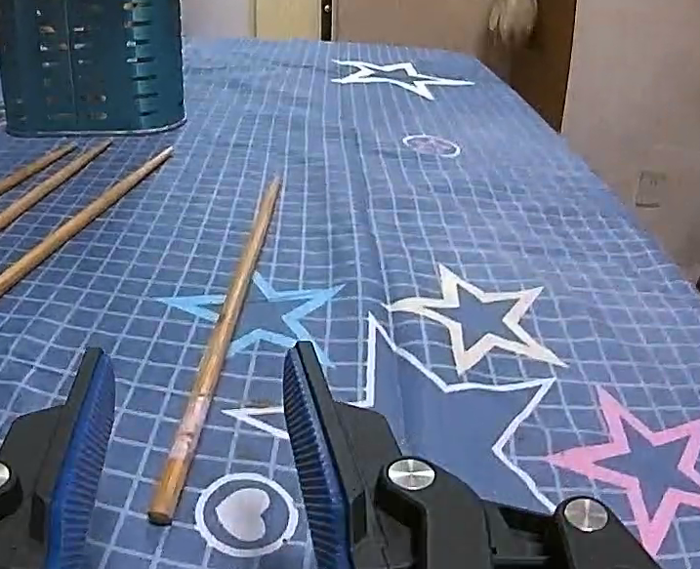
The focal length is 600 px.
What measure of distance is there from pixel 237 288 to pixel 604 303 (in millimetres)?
167

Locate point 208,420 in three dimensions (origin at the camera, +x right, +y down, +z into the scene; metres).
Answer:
(-0.044, 0.044, 0.187)

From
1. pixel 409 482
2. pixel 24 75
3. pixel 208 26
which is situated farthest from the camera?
pixel 208 26

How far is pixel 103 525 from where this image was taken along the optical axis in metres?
0.146

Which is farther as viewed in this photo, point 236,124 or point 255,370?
point 236,124

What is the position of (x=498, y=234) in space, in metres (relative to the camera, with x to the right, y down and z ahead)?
(0.079, -0.024, 0.313)

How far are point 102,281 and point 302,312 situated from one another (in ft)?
0.291

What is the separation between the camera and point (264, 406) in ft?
0.643

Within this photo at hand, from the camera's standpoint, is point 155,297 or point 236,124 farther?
point 236,124

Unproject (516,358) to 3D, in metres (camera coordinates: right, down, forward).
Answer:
(0.066, 0.030, 0.228)

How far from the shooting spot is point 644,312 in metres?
0.258

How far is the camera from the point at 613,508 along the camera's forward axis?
16.7 centimetres

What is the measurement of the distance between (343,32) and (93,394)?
1592 millimetres

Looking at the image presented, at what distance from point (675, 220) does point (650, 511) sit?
1.641m

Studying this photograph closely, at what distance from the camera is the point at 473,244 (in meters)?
0.302

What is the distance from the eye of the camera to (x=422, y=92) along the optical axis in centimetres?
54.9

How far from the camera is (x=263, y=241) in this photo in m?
0.284

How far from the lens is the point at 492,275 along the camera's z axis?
276 mm

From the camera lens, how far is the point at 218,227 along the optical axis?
0.298 meters

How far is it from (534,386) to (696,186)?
1611 mm

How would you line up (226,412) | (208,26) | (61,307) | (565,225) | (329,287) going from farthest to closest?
(208,26) → (565,225) → (329,287) → (61,307) → (226,412)

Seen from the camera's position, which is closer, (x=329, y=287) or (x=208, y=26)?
(x=329, y=287)

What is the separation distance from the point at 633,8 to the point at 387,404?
4.650 ft
